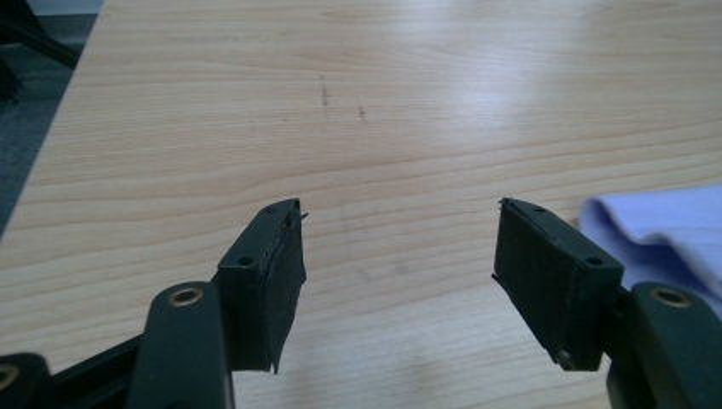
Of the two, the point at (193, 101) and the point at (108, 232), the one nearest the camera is the point at (108, 232).
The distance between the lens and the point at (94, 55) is 237mm.
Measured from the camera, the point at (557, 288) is 76mm away.
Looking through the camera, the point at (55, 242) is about 159mm away.
